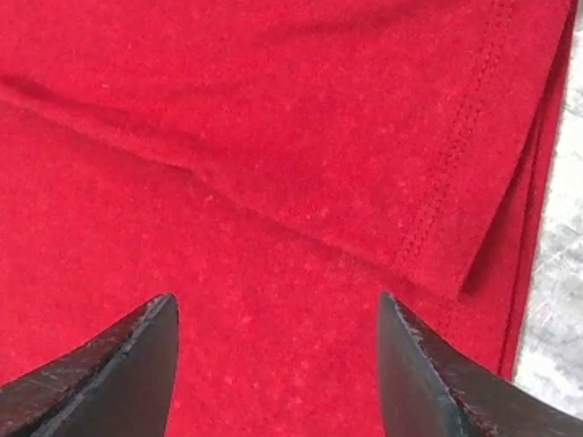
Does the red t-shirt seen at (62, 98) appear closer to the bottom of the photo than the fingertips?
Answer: no
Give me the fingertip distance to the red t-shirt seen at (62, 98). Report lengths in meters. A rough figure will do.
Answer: approx. 0.19 m
